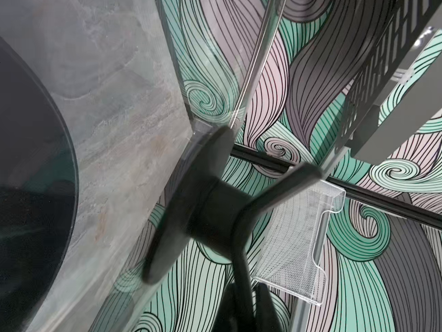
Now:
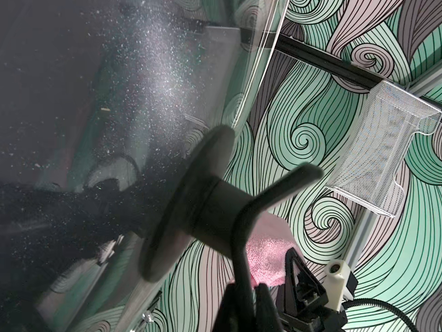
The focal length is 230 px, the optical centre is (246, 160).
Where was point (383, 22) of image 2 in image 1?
[277, 121]
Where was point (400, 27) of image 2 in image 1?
[291, 124]
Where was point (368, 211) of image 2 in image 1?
[300, 300]
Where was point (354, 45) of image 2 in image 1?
[263, 138]
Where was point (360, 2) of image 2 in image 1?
[255, 106]
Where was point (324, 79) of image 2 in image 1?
[246, 169]
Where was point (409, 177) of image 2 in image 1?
[336, 257]
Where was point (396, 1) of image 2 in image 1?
[280, 105]
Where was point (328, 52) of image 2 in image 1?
[245, 145]
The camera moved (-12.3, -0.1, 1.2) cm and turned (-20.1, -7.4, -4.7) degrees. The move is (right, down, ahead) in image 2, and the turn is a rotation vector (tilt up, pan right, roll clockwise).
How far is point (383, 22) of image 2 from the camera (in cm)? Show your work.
Same point in image 1: (277, 121)
Lens distortion: small, but non-square pixels can throw off triangulation
Depth by eye ≈ 47.3 cm
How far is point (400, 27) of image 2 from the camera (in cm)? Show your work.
Same point in image 1: (291, 124)
Lens distortion: small, but non-square pixels can throw off triangulation
Depth by eye ≈ 46.5 cm
